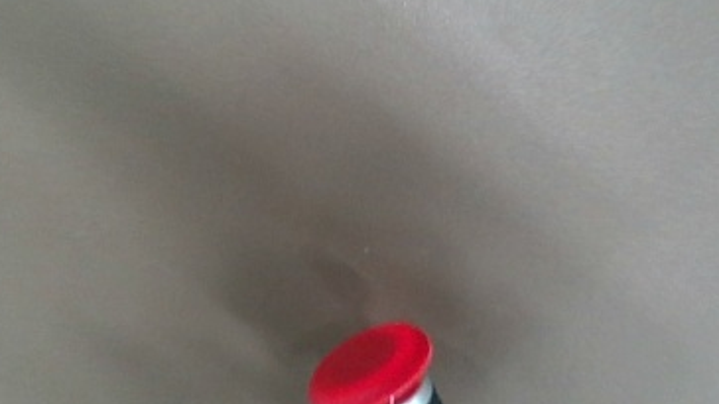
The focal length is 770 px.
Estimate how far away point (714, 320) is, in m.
0.243
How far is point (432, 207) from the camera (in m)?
0.237
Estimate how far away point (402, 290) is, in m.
0.243
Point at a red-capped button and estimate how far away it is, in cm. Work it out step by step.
Location: (373, 371)
Endpoints: (311, 403), (429, 344)
Span in pixels = √((429 − 311)² + (403 − 344)²) = 132 px
Real span ≈ 3.7 cm
Depth = focal length × real span / span in pixels = 770 × 3.7 / 132 = 21.6 cm
